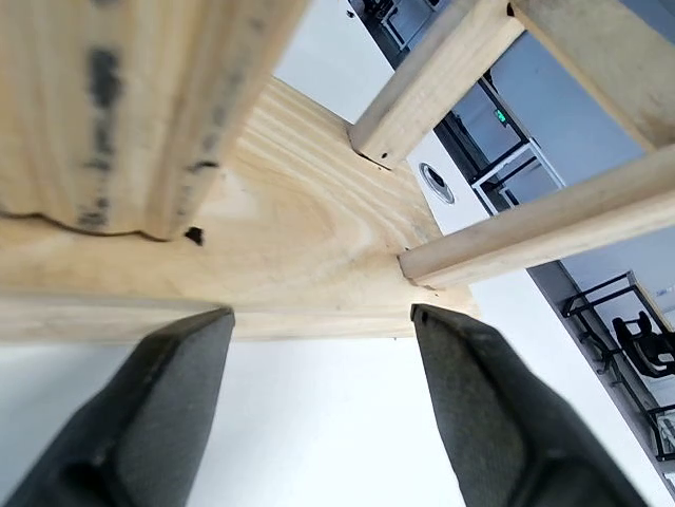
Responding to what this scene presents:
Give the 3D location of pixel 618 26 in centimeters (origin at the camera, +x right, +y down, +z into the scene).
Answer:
(10.9, -9.5, 11.9)

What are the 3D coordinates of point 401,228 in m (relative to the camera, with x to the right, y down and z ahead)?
(0.043, -0.031, 0.206)

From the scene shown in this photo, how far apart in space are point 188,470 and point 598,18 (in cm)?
20.6

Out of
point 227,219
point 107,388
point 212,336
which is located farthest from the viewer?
point 227,219

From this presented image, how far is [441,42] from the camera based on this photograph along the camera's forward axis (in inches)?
7.05

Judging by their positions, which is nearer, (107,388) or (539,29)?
(107,388)

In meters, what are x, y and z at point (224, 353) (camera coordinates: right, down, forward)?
(-0.030, 0.021, 0.087)

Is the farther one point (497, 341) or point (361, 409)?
point (361, 409)

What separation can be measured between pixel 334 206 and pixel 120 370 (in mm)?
129

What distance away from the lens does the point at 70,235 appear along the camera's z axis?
0.276ft

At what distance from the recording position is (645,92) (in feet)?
0.363

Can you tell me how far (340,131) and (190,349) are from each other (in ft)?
0.642

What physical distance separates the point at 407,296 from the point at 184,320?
0.403ft

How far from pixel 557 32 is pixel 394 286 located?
131mm

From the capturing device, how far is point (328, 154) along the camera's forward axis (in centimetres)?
19.9

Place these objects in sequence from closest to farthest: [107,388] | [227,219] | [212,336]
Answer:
1. [107,388]
2. [212,336]
3. [227,219]

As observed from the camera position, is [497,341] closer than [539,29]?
Yes

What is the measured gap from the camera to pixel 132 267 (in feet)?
0.294

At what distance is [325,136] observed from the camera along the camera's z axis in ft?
0.679

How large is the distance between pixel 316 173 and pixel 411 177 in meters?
0.114

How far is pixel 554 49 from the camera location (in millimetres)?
137

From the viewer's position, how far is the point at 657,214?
0.327 feet

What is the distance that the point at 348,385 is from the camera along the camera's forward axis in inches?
5.49
